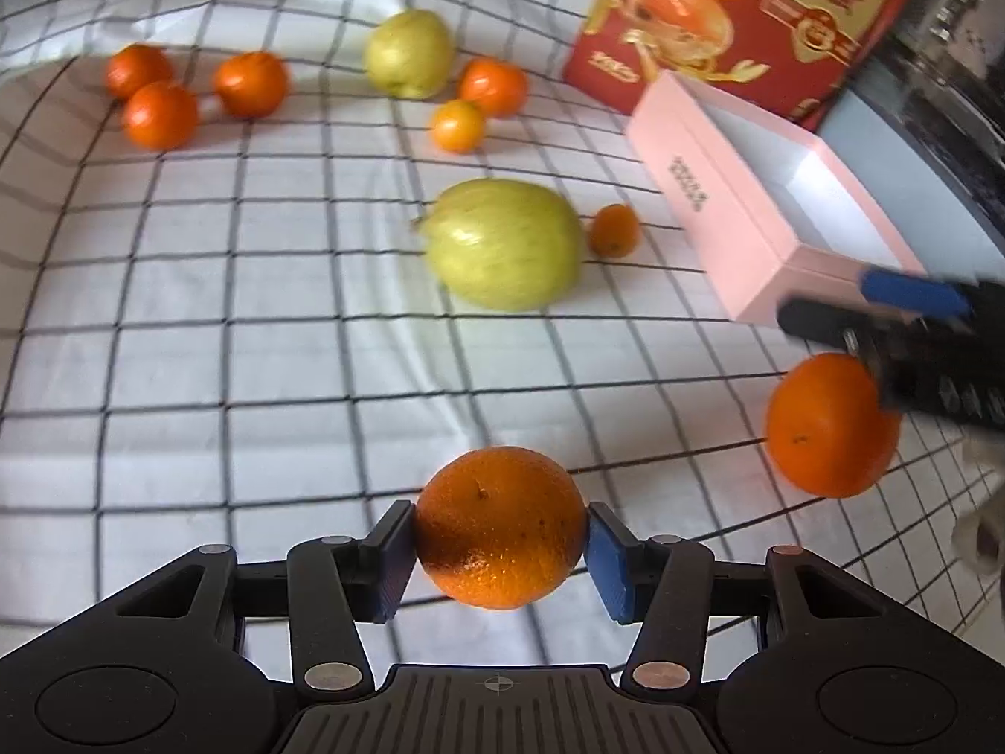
Input: Is the large orange seen at (501, 515) closer to the camera than the large green-yellow fruit seen at (504, 243)? Choose closer if so, farther if not.
a) farther
b) closer
Output: b
Input: If you start at the large orange seen at (501, 515) and move toward the large green-yellow fruit seen at (504, 243) in the picture, do you go down or up?
a) down
b) up
Output: b
Input: Based on the image, is the large green-yellow fruit seen at (504, 243) more than 4 centimeters across?
a) Yes
b) No
Output: a
